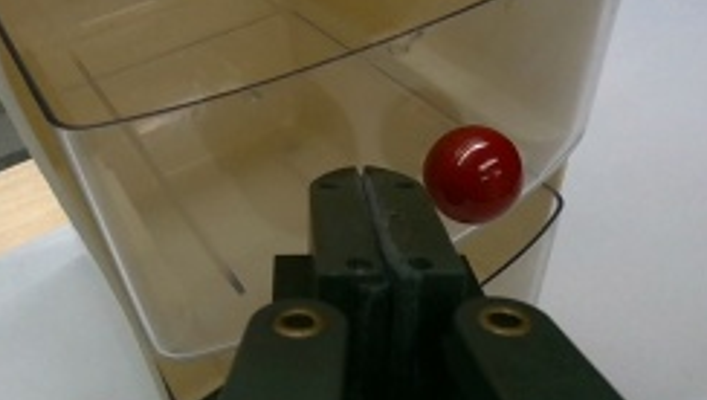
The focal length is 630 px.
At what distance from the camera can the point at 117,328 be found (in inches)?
10.31

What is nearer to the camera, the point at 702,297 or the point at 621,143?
the point at 702,297

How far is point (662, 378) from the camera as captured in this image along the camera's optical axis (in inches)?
9.52

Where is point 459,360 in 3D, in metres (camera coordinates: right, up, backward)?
(0.012, -0.018, -0.073)

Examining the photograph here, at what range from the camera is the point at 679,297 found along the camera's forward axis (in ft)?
0.882

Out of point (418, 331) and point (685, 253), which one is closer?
point (418, 331)

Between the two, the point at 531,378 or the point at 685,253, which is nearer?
the point at 531,378

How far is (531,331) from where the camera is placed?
73mm

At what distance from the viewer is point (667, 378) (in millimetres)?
242

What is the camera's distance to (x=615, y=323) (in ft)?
0.852

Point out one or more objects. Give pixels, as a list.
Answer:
- red knob (473, 175)

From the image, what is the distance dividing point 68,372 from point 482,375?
0.227 metres

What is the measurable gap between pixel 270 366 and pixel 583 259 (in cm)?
24.5

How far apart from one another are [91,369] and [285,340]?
0.688 ft

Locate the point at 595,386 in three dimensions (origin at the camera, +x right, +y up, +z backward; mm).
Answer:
(24, -18, -64)

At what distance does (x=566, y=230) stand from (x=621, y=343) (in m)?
0.061

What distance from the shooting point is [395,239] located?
8.9 centimetres

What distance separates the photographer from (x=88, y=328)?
0.263 meters
